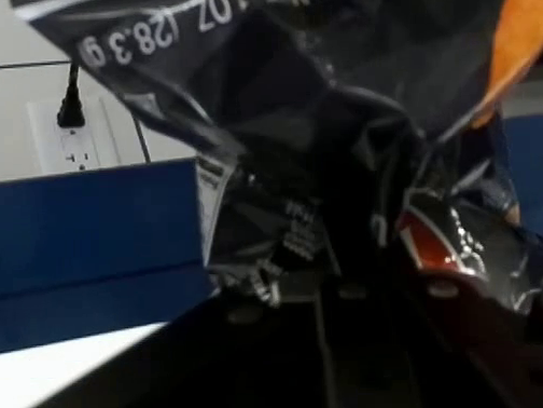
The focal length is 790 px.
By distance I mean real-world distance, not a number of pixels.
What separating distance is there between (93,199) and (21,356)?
0.07 metres

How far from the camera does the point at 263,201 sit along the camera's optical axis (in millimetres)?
144

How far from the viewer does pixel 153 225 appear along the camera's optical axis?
12.53 inches

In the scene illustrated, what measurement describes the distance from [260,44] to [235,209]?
1.35 inches

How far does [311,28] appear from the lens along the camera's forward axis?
0.413 feet

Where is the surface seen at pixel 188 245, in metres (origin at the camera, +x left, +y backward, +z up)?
(0.034, -0.318, -0.017)

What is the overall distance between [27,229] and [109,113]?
0.50 meters

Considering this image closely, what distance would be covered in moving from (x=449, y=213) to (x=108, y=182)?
0.664 feet

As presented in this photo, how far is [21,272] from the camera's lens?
29.2 cm

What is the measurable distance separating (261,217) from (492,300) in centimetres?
4.4

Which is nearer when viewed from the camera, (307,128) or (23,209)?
(307,128)

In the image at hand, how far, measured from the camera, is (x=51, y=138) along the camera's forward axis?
757 mm

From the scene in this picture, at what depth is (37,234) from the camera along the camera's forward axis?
0.992 ft

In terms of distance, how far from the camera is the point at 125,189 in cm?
32.4

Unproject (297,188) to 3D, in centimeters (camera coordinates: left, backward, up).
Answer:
(-0.4, -14.0, 0.3)

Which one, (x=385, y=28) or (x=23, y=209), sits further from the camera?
(x=23, y=209)

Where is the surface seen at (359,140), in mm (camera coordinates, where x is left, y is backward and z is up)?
(-15, -134, 11)

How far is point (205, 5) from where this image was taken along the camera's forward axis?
0.393 feet

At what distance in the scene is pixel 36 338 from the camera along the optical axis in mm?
282

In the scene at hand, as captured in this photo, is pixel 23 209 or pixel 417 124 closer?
pixel 417 124
